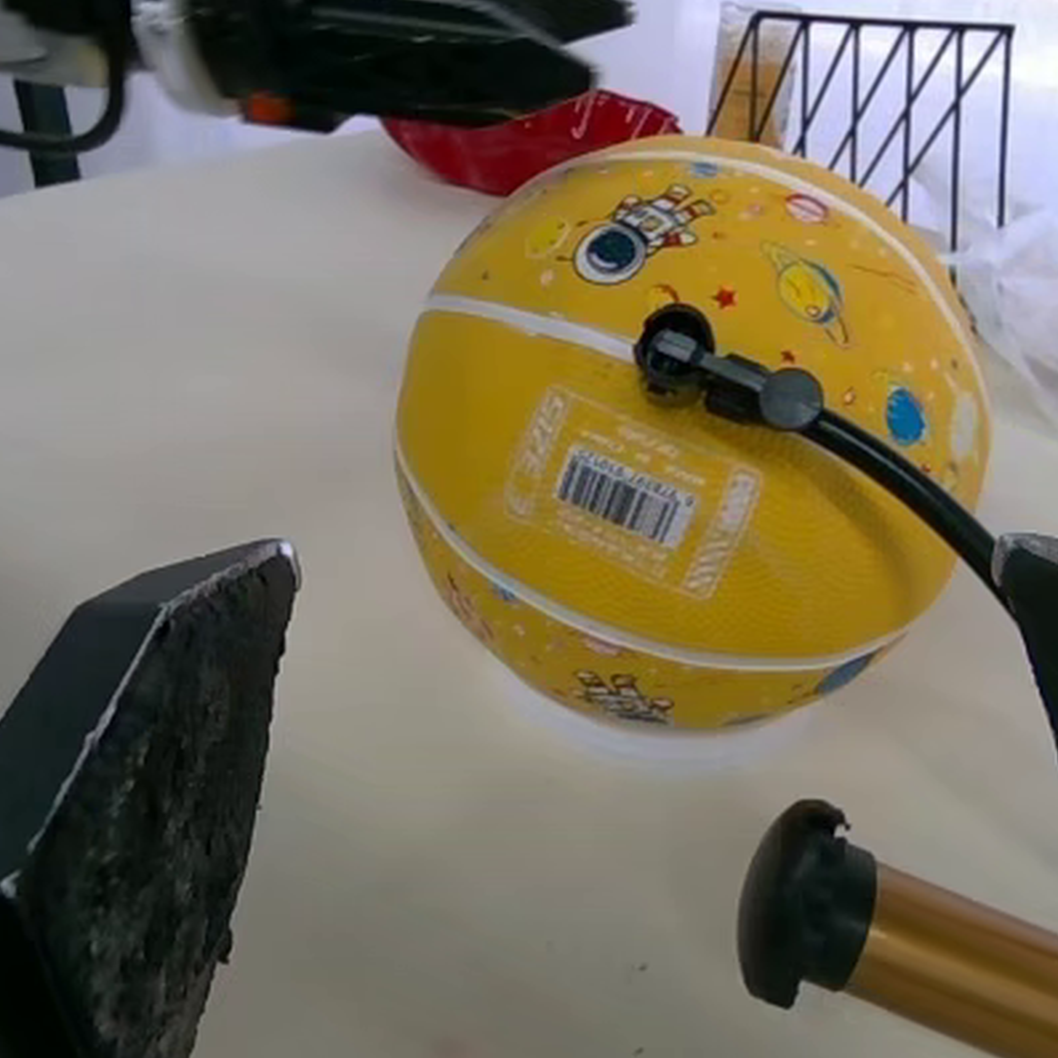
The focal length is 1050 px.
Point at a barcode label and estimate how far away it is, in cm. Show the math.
Location: (595, 486)
Endpoints: (562, 470), (685, 524)
Apparent size = √((685 − 562)² + (524 − 470)²) = 134 px
Actual size ≈ 3.2 cm
Depth = focal length × actual size / apparent size = 1050 × 3.2 / 134 = 25.1 cm
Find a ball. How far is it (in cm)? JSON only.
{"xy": [672, 568], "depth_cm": 25.4}
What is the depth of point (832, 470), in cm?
24.6
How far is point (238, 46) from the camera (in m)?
0.263
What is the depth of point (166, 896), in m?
0.071
